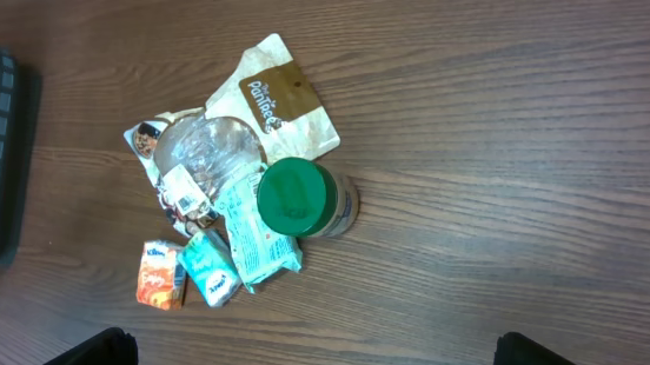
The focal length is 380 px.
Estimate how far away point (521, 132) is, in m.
0.325
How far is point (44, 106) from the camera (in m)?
0.616
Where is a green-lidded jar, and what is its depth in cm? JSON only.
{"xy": [309, 200], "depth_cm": 30.9}
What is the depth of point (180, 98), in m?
0.491
